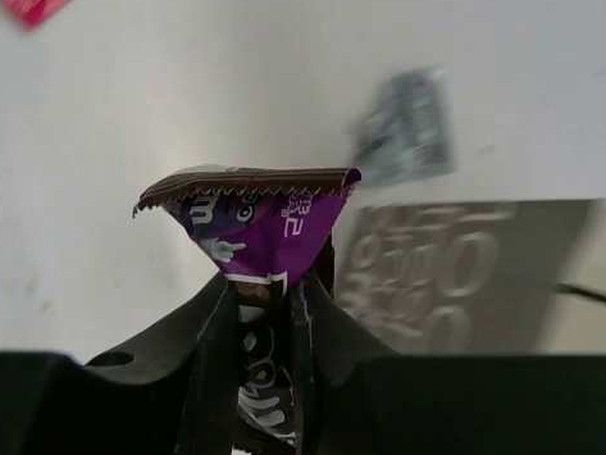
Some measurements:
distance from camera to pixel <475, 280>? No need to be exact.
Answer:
26 cm
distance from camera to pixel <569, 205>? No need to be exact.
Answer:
22 cm
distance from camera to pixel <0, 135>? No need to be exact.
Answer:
32 cm
